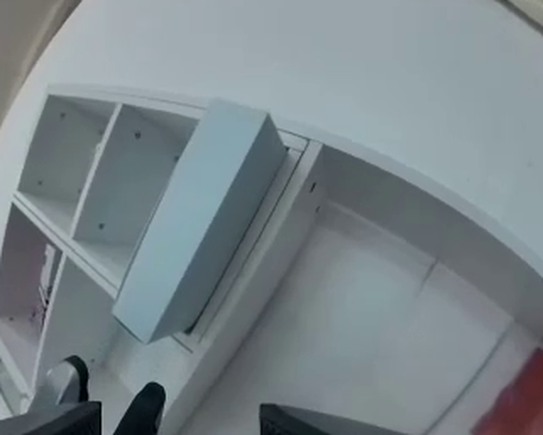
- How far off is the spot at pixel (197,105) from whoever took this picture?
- 347 millimetres
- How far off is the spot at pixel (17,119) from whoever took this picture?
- 1007 millimetres
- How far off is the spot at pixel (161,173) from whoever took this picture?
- 545 millimetres
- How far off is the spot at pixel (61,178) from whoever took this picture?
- 580 millimetres
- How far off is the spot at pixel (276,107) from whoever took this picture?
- 602 millimetres
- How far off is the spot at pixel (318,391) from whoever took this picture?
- 481 millimetres
